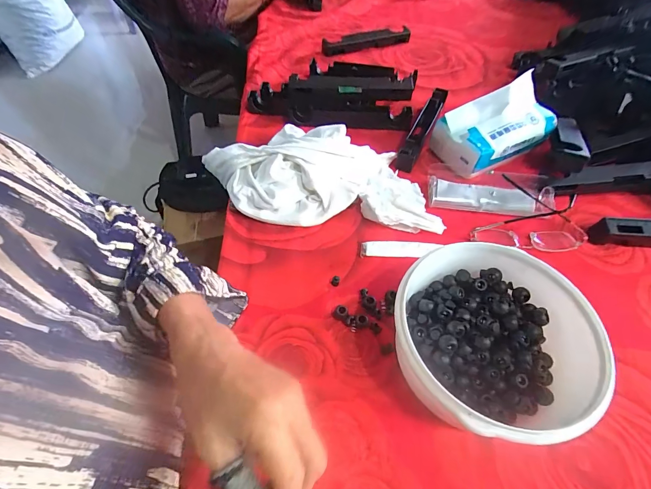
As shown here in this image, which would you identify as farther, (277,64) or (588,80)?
(277,64)

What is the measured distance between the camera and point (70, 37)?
1.47 metres

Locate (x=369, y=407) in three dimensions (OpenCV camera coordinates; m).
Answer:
(0.040, 0.147, 0.299)

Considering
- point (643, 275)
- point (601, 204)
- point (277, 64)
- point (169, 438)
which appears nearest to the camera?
point (169, 438)

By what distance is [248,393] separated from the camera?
205 millimetres

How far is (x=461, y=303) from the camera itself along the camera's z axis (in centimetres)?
31.9

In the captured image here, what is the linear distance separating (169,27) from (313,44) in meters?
0.32

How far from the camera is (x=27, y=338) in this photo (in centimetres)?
18.5

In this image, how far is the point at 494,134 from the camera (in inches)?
17.51

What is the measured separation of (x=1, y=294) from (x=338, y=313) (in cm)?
25.3

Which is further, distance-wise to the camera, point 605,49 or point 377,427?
point 605,49

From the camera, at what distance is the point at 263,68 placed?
64.6 centimetres

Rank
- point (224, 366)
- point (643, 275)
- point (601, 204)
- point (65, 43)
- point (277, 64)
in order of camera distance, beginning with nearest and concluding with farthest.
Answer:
point (224, 366) → point (643, 275) → point (601, 204) → point (277, 64) → point (65, 43)

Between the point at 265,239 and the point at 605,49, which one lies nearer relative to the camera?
the point at 265,239

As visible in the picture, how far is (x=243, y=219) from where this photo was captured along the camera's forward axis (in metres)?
0.42

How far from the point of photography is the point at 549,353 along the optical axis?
310 millimetres

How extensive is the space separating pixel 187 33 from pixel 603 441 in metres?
0.94

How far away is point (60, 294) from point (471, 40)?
2.699ft

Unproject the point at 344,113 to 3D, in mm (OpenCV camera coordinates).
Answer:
(30, -208, 528)

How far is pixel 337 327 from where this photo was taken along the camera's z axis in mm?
343

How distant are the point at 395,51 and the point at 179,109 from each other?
2.117 ft

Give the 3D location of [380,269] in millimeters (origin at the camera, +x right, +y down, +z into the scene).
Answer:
(64, 28, 385)

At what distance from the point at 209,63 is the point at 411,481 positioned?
863 mm
